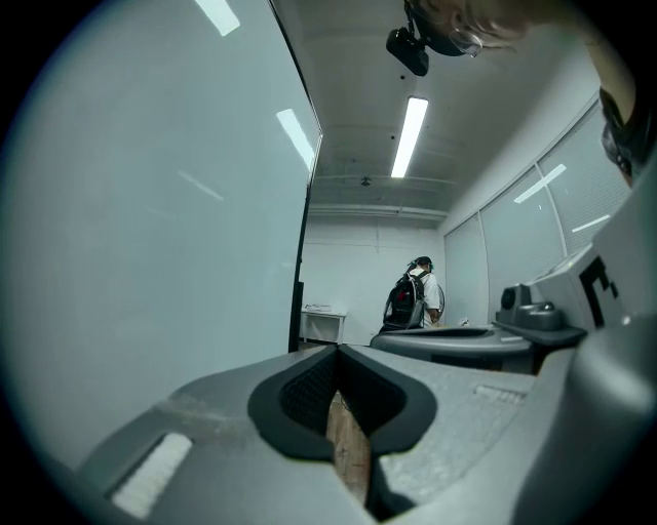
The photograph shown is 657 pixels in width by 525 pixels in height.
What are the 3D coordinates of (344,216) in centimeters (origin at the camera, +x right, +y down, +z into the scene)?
(29.8, -113.9, 353.8)

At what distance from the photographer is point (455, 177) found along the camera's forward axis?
2420 millimetres

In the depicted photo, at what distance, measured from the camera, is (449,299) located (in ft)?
8.256

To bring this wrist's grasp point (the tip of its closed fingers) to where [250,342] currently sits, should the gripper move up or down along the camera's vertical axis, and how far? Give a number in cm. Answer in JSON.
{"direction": "down", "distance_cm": 10.0}

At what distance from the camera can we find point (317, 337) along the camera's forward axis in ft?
9.821

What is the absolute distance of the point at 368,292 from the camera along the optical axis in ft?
10.219

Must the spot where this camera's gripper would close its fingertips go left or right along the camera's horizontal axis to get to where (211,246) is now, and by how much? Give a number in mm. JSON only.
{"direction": "left", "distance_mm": 176}

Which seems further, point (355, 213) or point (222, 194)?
point (355, 213)

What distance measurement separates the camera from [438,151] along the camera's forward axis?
2.044m

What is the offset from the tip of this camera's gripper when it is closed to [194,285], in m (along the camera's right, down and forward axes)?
(-0.185, -0.027, 0.051)

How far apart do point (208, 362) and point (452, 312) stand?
10.931ft

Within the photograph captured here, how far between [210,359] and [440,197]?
13.768ft

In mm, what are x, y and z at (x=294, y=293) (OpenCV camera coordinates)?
(-108, 82, 432)

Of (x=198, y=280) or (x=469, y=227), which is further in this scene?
(x=469, y=227)

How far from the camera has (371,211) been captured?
3253 mm

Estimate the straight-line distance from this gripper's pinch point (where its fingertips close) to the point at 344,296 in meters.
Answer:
3.142

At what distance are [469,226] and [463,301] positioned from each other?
1.272 meters

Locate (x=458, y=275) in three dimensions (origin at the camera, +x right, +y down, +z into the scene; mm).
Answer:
(2257, 182, 2311)

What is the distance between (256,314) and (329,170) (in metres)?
3.438

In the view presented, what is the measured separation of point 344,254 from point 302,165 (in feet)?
9.698

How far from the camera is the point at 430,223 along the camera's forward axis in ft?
10.387

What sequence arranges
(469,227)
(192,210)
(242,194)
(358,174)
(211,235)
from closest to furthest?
(192,210)
(211,235)
(242,194)
(469,227)
(358,174)

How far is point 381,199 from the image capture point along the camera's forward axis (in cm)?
335.4

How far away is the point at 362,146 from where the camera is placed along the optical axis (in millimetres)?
2346

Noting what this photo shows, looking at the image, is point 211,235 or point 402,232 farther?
point 402,232

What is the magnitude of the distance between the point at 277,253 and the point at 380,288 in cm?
300.0

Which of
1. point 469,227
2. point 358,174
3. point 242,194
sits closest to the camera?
point 242,194
